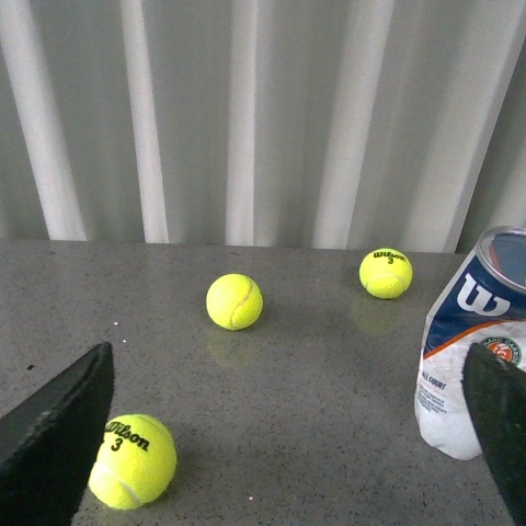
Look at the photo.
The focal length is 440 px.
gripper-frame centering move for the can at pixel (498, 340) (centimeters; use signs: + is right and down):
[18, 14]
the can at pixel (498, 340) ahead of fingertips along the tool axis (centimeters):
17
